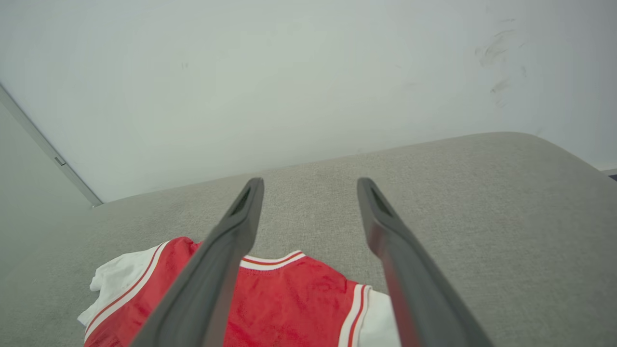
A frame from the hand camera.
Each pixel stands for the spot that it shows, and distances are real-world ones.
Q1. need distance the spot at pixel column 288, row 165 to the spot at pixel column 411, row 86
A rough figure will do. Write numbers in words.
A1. Forty-one centimetres.

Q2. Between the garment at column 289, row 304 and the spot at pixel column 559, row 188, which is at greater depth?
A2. The spot at pixel column 559, row 188.

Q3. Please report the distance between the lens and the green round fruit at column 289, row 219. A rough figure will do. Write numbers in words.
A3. Green round fruit not found.

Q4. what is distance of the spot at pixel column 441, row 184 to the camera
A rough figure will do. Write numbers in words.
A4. Thirty-four centimetres.

